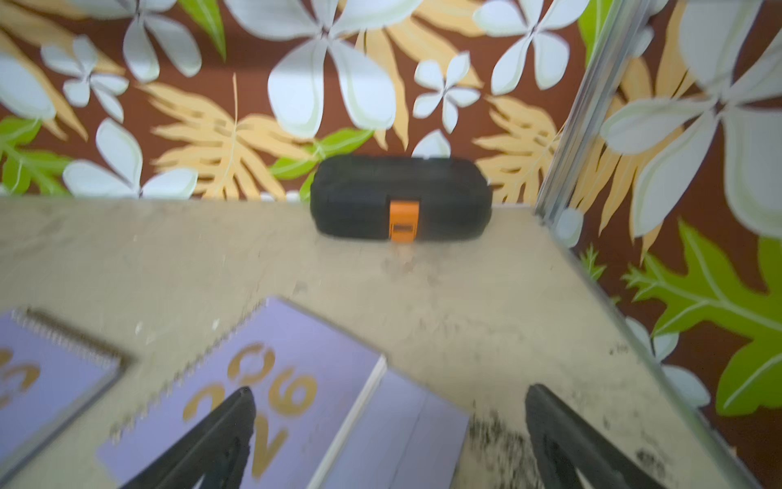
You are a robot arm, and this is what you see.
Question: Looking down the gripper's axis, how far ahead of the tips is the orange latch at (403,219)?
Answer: approximately 26.5 centimeters

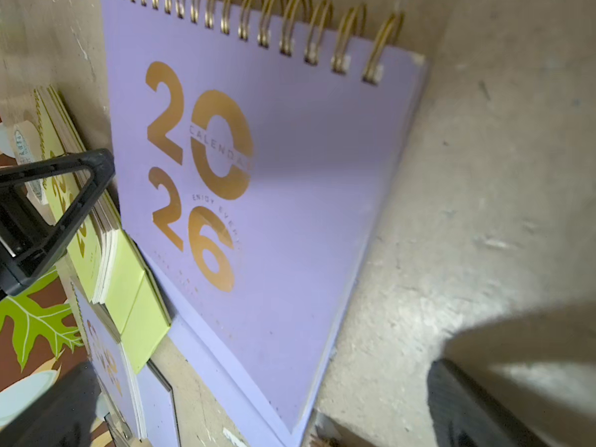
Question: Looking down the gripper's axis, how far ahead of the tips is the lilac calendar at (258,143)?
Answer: approximately 4.7 centimeters

